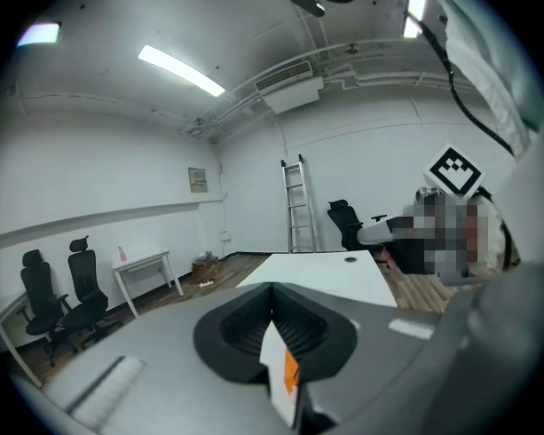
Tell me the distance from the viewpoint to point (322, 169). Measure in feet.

6.7 ft.

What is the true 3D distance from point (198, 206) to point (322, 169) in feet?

7.7 ft

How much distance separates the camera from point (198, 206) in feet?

I'd say 7.9 ft.

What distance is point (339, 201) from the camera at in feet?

About 6.1 ft from the camera.

